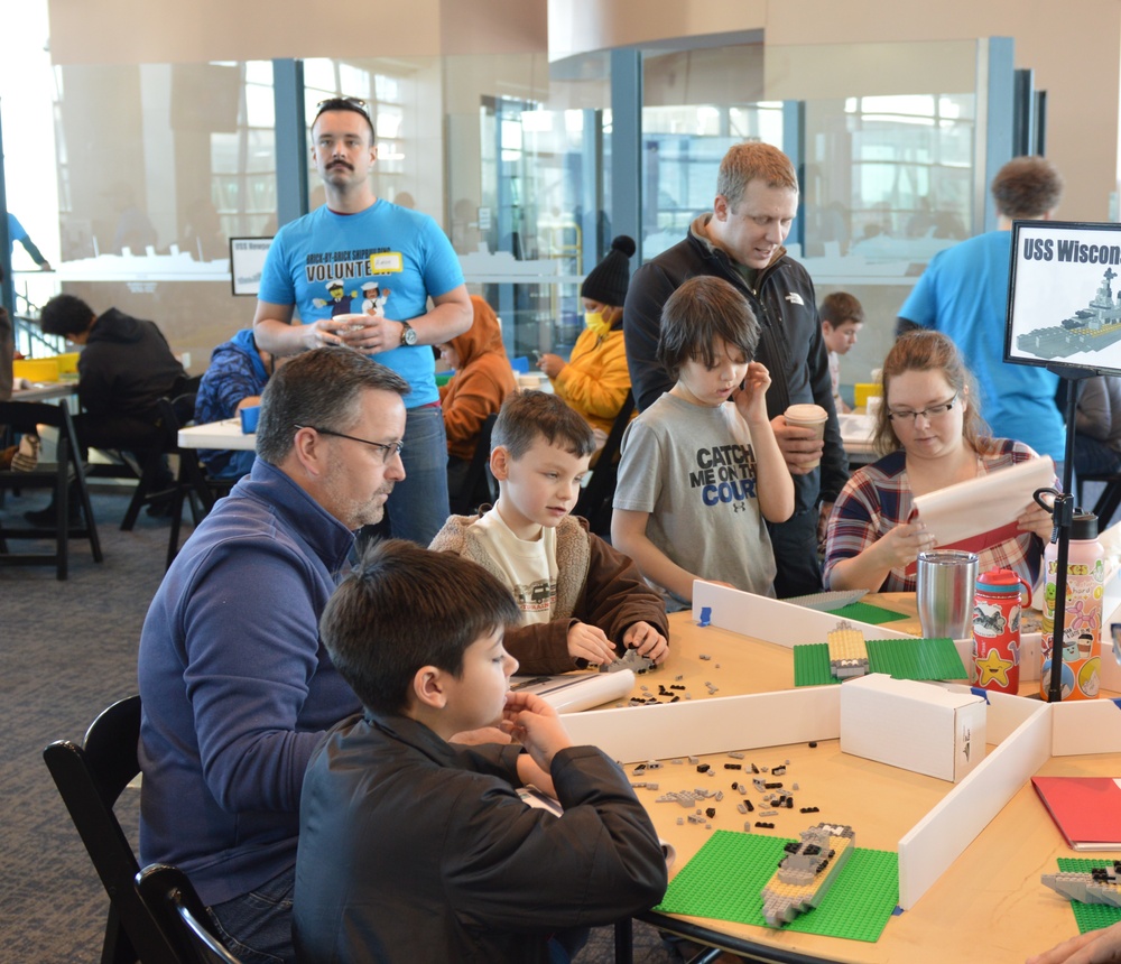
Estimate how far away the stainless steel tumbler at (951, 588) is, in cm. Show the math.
Edges: (947, 548), (947, 638)
Physical span ≈ 14.4 cm
Span in pixels = 638 − 548 = 90 px
Focal length ≈ 1210 px
Depth = focal length × physical span ÷ span in pixels = 1210 × 14.4 ÷ 90 = 193.6 cm
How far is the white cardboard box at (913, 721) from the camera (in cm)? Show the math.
Edges: (839, 707), (986, 743)
Physical span ≈ 19.9 cm
Span in pixels = √((986 − 839)² + (743 − 707)²) = 151 px
Depth = focal length × physical span ÷ span in pixels = 1210 × 19.9 ÷ 151 = 159.5 cm
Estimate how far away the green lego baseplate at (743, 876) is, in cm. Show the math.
Edges: (675, 875), (897, 904)
Physical span ≈ 23.9 cm
Span in pixels = √((897 − 675)² + (904 − 875)²) = 224 px
Depth = focal length × physical span ÷ span in pixels = 1210 × 23.9 ÷ 224 = 129.1 cm
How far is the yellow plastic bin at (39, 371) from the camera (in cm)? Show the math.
Edges: (13, 371), (59, 369)
Physical span ≈ 25.6 cm
Span in pixels = √((59 − 13)² + (371 − 369)²) = 46 px
Depth = focal length × physical span ÷ span in pixels = 1210 × 25.6 ÷ 46 = 673.4 cm
